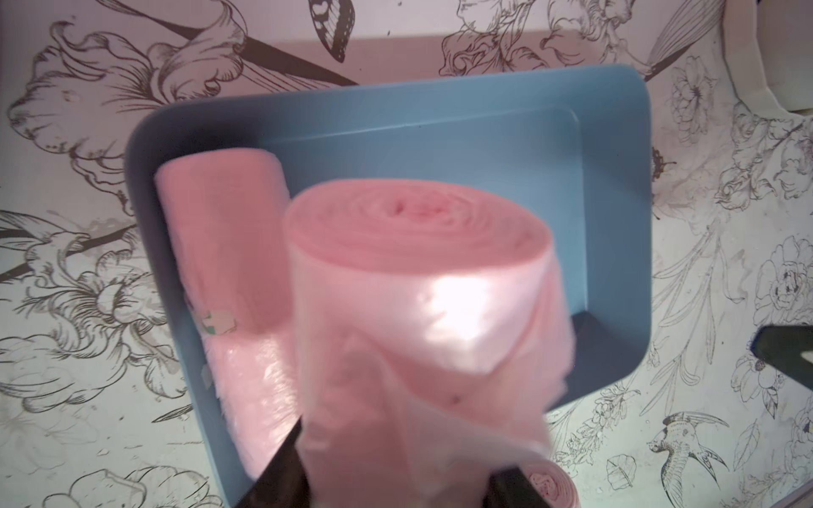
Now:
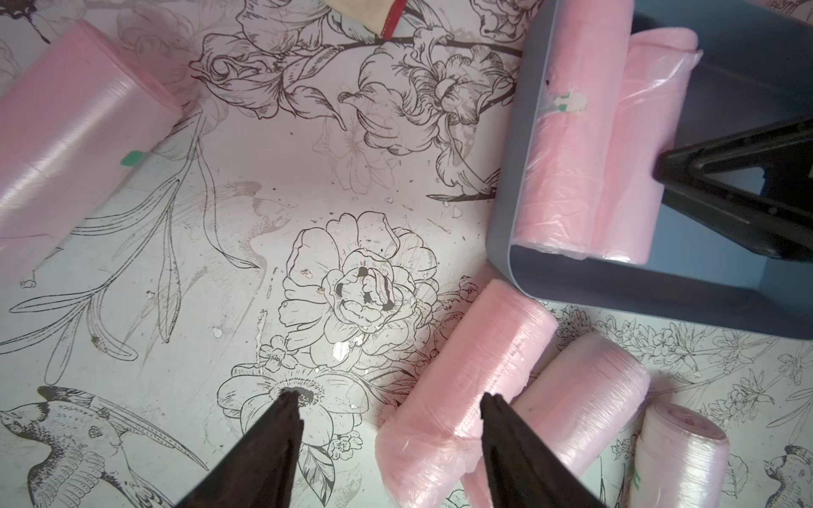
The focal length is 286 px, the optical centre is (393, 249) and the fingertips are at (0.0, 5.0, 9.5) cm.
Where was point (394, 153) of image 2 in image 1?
[78, 402]
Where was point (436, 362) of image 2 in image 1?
out of view
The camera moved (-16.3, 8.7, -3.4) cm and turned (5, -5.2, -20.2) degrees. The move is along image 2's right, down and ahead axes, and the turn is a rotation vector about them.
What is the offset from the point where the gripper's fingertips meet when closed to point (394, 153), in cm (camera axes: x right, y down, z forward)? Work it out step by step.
In image 1: (78, 402)
Lens distortion: small
Without the rotation = (78, 402) rotated by (-5, 5.2, 20.2) degrees = (88, 309)
Disparity in x = 88 − 394 = -306 px
Pixels from centre = 88 − 393 = -305 px
Depth = (focal length × move right − pixels from centre × move ahead) ÷ disparity = (286 × (-16.3) − (-305) × (-3.4)) ÷ (-306) = (-4661.8 − 1037) ÷ (-306) = -5698.8 ÷ (-306) = 18.6 cm
Right of the camera ≈ 0.0 cm
Down from the camera ≈ -5.8 cm
From the fingertips = (right, down, depth) − fingertips = (0.0, -5.8, 18.6) − (0.0, 5.0, 9.5) = (0.0, -10.8, 9.1) cm
Would the fingertips close on that exact spot? no
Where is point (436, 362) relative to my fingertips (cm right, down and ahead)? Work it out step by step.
In image 1: out of view, so can't triangulate
Depth by eye ≈ 18.7 cm
Right of the camera ≈ 2.8 cm
Down from the camera ≈ 7.0 cm
From the fingertips = (right, down, depth) − fingertips = (2.8, 7.0, 18.7) − (0.0, 5.0, 9.5) = (2.8, 2.0, 9.2) cm
Would the fingertips close on that exact spot? no
